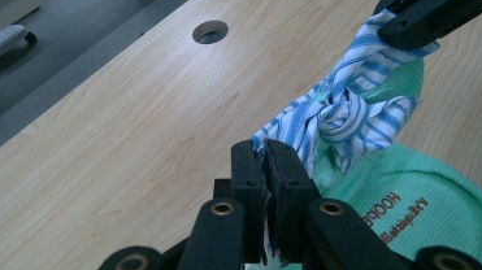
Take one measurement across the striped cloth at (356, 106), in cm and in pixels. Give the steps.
Actual size ≈ 4.8 cm
Edges: (326, 77), (392, 141)
Size in the image = √((392 - 326)² + (141 - 77)²) = 92 px
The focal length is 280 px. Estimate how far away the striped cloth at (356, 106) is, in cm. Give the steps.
Depth = focal length × actual size / size in the image = 280 × 4.8 / 92 = 14.6 cm
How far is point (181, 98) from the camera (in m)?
0.322
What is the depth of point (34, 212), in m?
0.277
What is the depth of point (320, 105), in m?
0.136
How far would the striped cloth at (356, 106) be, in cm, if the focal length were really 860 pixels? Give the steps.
Depth = focal length × actual size / size in the image = 860 × 4.8 / 92 = 44.9 cm
